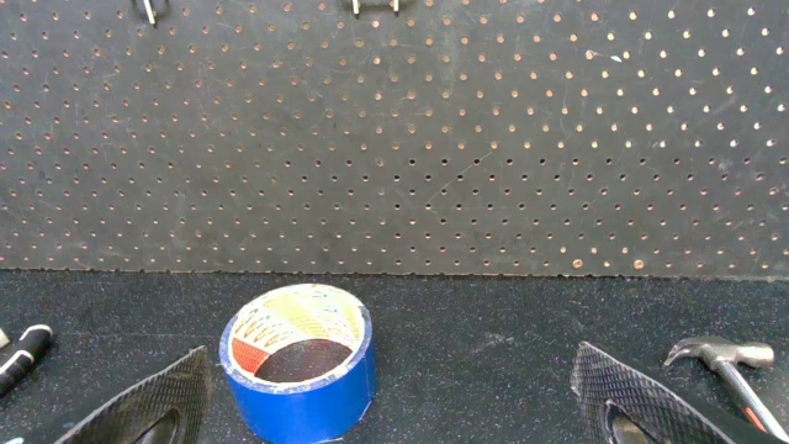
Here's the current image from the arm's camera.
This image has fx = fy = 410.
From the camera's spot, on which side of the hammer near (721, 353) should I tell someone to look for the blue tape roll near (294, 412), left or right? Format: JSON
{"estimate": "left"}
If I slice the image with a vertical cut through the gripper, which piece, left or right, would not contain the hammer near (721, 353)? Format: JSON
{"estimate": "left"}
